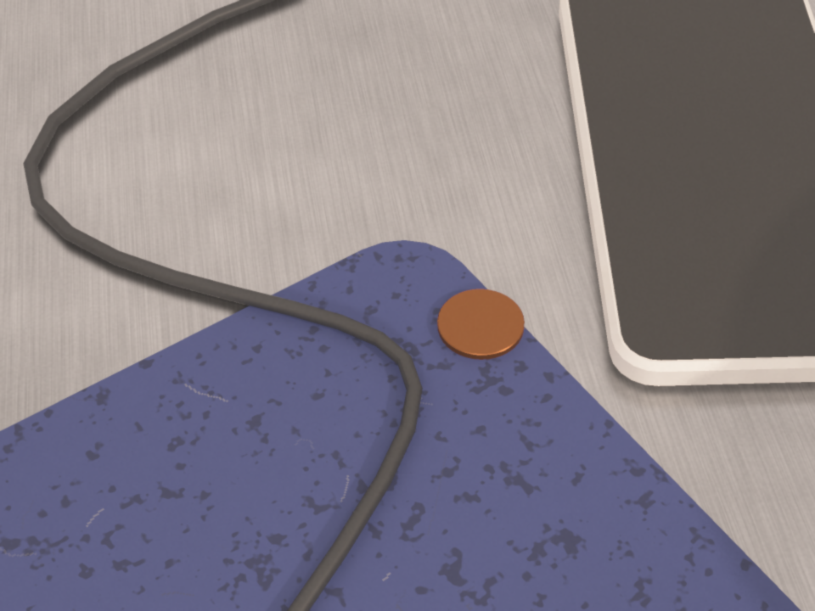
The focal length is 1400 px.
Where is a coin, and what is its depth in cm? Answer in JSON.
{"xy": [480, 324], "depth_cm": 32.0}
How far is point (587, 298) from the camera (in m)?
0.328
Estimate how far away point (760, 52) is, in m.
0.373
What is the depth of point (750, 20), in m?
0.382
